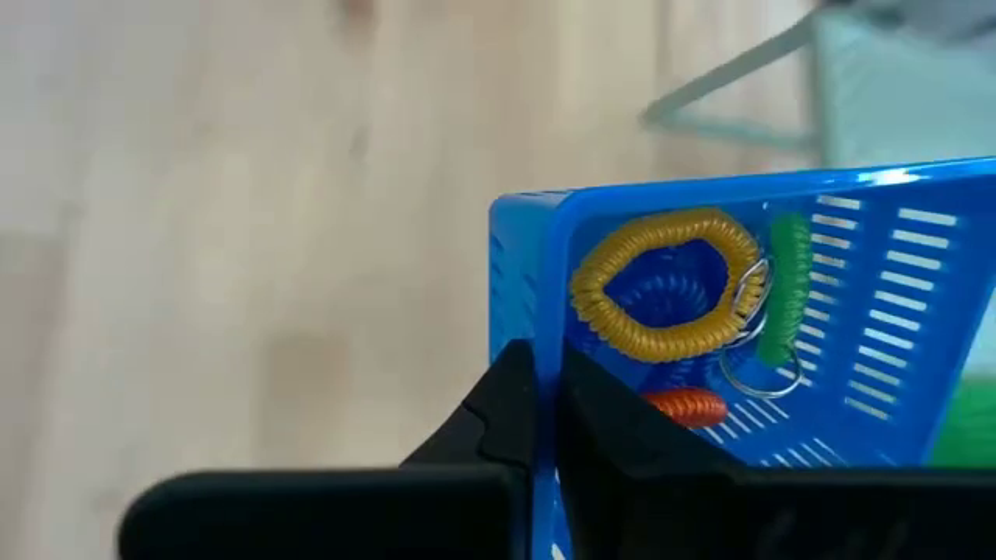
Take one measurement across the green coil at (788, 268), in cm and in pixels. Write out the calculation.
True size ~ 5.4 cm
Edge pixels: (779, 365), (794, 214)
Size in pixels = sqrt((794 - 779)**2 + (365 - 214)**2) = 152 px
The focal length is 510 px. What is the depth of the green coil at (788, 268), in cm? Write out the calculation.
Depth = focal length * true size / size in pixels = 510 * 5.4 / 152 = 18.1 cm
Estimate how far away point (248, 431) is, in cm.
28.1
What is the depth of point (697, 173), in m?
0.440
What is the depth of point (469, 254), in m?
0.346
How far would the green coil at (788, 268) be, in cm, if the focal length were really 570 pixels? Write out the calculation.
Depth = focal length * true size / size in pixels = 570 * 5.4 / 152 = 20.2 cm
